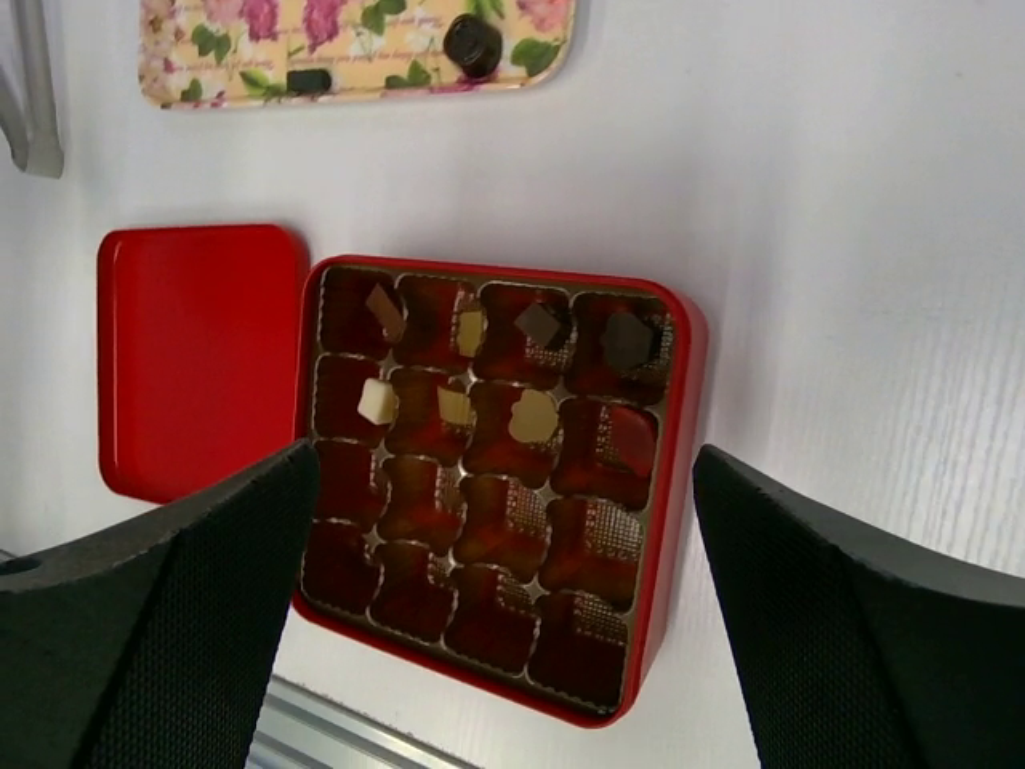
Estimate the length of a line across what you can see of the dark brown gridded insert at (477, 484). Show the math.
Real span ≈ 17.5 cm
Edges: (455, 661), (503, 278)
Apparent span = √((503 - 455)² + (661 - 278)²) = 386 px
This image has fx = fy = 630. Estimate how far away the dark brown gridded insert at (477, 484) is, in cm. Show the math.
Depth = focal length · real span / apparent span = 630 · 17.5 / 386 = 28.6 cm
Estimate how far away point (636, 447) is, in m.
0.28
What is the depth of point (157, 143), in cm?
41.8
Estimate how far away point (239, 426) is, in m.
0.40
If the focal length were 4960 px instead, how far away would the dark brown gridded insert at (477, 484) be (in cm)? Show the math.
Depth = focal length · real span / apparent span = 4960 · 17.5 / 386 = 224.9 cm
